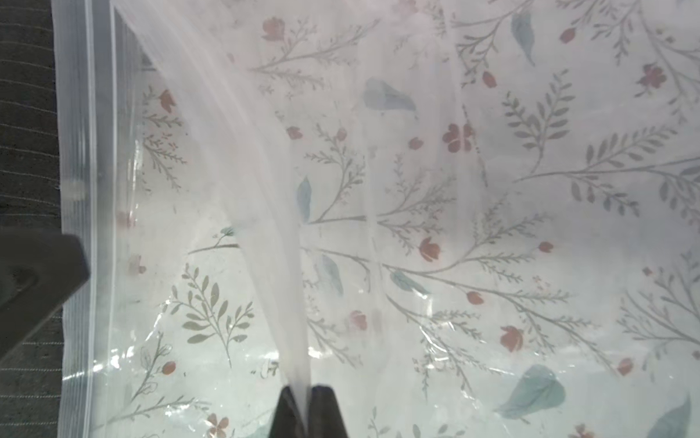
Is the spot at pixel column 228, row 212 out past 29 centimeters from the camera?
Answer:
no
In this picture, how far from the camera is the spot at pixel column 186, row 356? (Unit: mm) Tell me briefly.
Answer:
The spot at pixel column 186, row 356 appears at a camera distance of 211 millimeters.
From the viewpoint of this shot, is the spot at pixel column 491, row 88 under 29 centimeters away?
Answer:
yes
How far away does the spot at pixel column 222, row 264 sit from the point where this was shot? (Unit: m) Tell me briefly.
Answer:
The depth of the spot at pixel column 222, row 264 is 0.217 meters.
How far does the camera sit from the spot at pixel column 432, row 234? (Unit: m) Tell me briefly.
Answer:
The depth of the spot at pixel column 432, row 234 is 0.220 meters.
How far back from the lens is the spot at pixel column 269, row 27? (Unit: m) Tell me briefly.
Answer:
Looking through the camera, the spot at pixel column 269, row 27 is about 0.235 meters away.
